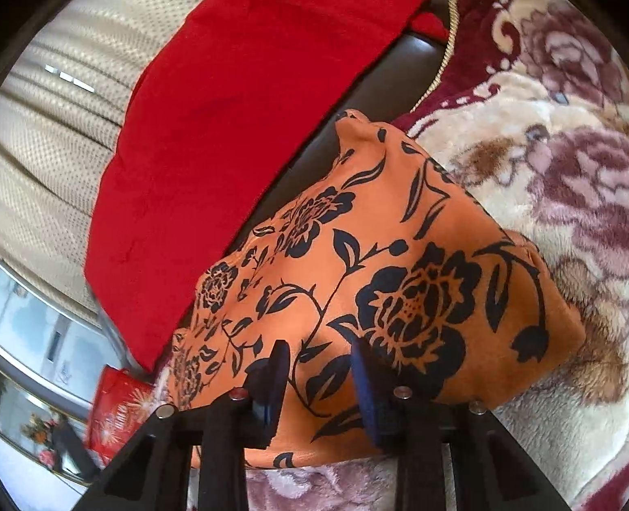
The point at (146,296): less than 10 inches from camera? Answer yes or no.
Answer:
no
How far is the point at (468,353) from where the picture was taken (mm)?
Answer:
About 65 millimeters from the camera.
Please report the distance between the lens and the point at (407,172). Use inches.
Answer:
Roughly 5.3 inches.
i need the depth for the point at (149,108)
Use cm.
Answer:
The depth is 42.0 centimeters.
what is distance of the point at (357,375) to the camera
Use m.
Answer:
I'd estimate 0.090 meters.
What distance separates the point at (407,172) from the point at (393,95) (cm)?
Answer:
That's roughly 25.5 centimeters.
